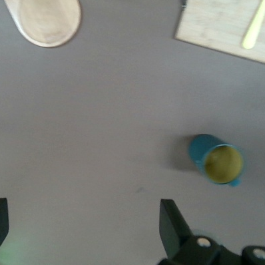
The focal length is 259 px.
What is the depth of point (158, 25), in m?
0.546
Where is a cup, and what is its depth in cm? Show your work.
Position in the image: (217, 160)
Edges: (188, 147), (241, 172)
Apparent size = √((241 − 188)² + (172 − 147)²) = 59 px
Actual size ≈ 11.7 cm
Depth = focal length × actual size / apparent size = 259 × 11.7 / 59 = 51.4 cm
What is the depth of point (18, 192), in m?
0.622
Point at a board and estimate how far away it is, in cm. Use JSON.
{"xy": [257, 10], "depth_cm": 52.0}
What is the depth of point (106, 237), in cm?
63.7
